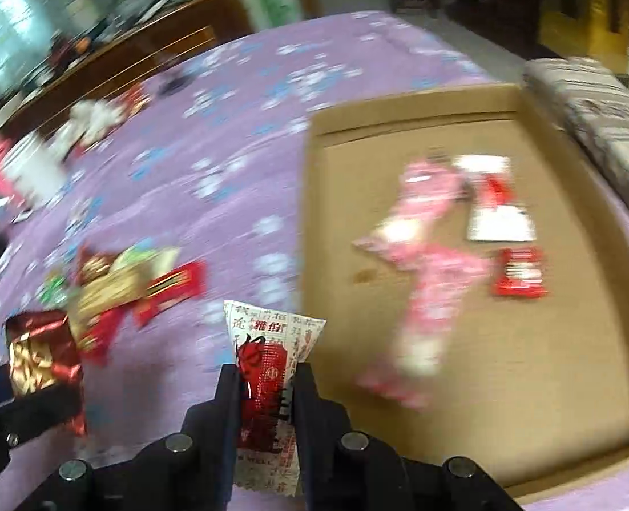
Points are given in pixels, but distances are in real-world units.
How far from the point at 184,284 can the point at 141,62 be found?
3.766 ft

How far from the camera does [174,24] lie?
3.114ft

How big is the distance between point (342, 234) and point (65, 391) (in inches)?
8.07

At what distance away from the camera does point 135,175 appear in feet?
1.30

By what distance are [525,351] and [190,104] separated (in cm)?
53.3

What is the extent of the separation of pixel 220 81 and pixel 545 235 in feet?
1.71

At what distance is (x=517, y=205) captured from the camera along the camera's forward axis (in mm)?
209

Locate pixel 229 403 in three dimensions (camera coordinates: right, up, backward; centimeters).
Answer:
(-2.3, -4.2, -9.1)

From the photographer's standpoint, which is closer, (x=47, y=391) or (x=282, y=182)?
(x=47, y=391)

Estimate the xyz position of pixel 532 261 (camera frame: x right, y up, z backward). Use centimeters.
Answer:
(13.2, -0.1, -18.2)

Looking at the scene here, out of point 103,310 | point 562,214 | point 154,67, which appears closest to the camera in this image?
point 562,214

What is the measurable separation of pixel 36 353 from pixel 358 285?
0.19 metres

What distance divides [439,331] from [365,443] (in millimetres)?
111

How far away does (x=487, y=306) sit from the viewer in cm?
19.1

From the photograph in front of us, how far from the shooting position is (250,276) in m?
0.26

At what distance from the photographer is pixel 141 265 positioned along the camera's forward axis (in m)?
0.26

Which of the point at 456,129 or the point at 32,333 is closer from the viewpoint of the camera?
the point at 32,333

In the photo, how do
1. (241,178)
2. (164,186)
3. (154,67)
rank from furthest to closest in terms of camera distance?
(154,67) > (164,186) > (241,178)

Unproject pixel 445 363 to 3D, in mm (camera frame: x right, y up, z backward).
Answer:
(74, -58, -179)

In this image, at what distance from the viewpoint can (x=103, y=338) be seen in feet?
0.79

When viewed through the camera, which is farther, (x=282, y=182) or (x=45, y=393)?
(x=282, y=182)

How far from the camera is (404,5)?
272.4cm

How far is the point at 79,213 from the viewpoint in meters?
0.38
